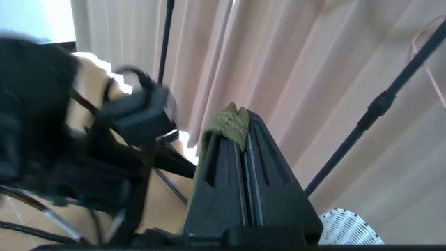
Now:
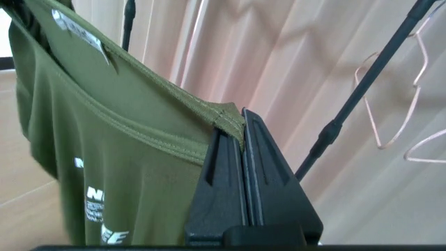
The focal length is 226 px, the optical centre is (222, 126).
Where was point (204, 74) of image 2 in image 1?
[244, 50]
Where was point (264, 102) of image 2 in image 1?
[307, 75]
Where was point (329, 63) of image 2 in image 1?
[383, 29]
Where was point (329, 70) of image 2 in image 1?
[382, 36]
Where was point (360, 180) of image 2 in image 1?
[413, 156]
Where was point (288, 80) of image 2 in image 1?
[334, 50]
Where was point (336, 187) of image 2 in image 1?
[384, 162]
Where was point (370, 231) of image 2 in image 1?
[422, 209]
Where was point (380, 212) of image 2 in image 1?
[436, 189]
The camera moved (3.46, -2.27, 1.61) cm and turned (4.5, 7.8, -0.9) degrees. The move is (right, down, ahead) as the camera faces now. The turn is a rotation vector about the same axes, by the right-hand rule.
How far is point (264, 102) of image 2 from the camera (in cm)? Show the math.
In image 1: (307, 75)
Lens distortion: small
With the camera's turn undone = (307, 75) rotated by (-4.5, -7.8, 0.9) degrees = (273, 96)
Shift in x = 273 - 264 = 9 px, too small to triangulate
Depth by eye ≈ 78.6 cm
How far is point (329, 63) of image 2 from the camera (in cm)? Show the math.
In image 1: (383, 29)
Lens distortion: small
With the camera's turn undone = (383, 29) rotated by (-4.5, -7.8, 0.9) degrees = (338, 58)
Shift in x = 338 - 329 = 9 px, too small to triangulate
Depth by eye ≈ 63.0 cm
